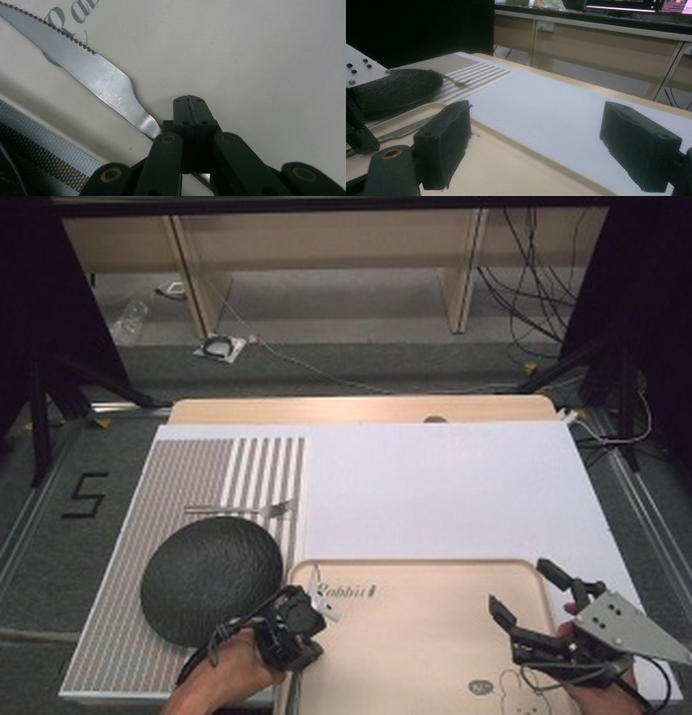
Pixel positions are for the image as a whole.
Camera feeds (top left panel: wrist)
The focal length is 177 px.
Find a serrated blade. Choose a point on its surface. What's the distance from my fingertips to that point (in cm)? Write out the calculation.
Where the fingertips would meet: at (188, 108), depth ≈ 11.2 cm
Serrated blade: at (87, 75), depth ≈ 10.8 cm
Forward = object depth − fingertip depth = 10.8 − 11.2 = -0.4 cm
Right of the fingertips ≈ -6.3 cm
Down from the fingertips ≈ -2.0 cm
Distance = √(forward² + right² + down²) = √((-0.4)² + (-6.3)² + (-2.0)²) = 6.6 cm
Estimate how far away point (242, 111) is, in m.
0.115
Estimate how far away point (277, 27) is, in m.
0.117
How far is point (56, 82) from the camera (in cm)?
10.8
